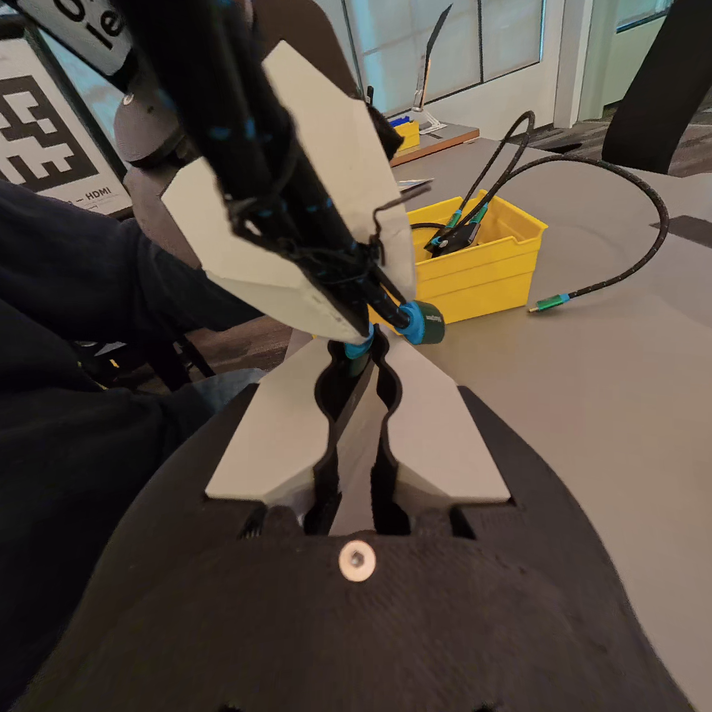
depth to the surface at <544, 379>: 12 inches
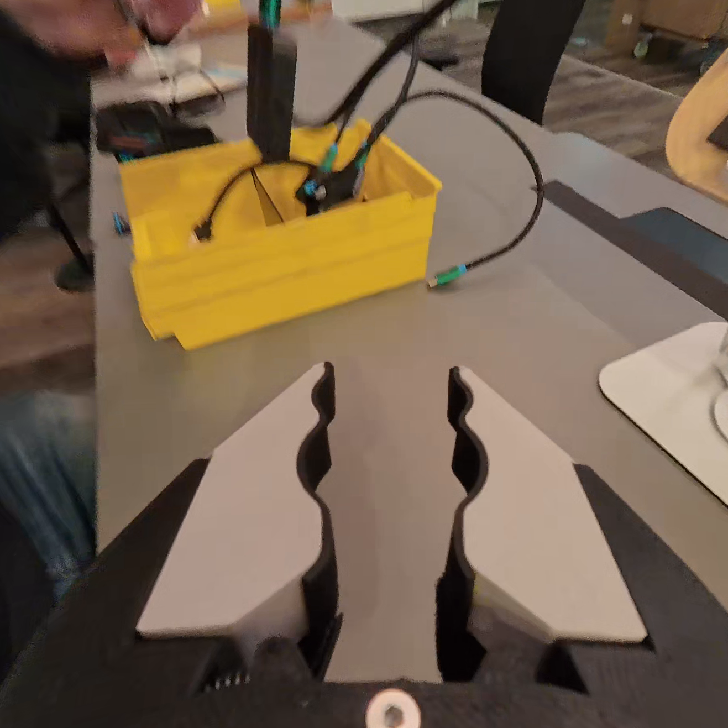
depth to the surface at <297, 519>: 3 inches
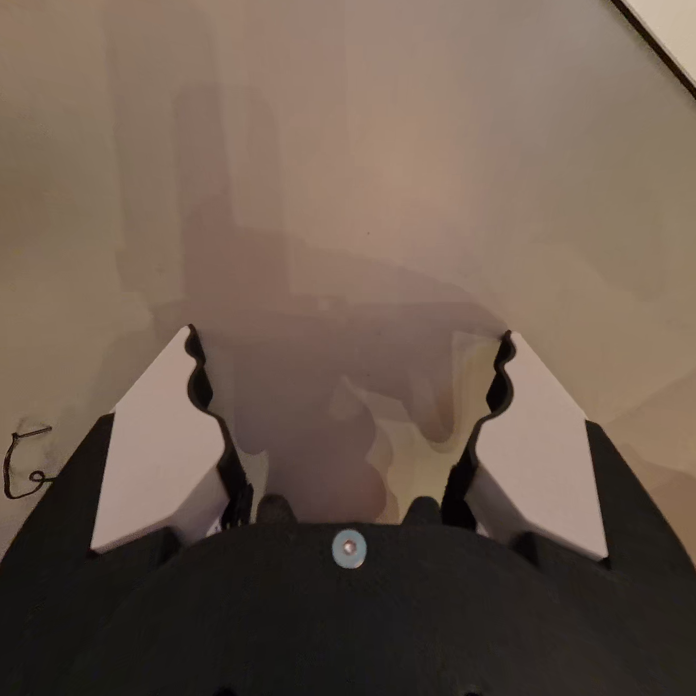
depth to the surface at <638, 380>: 6 inches
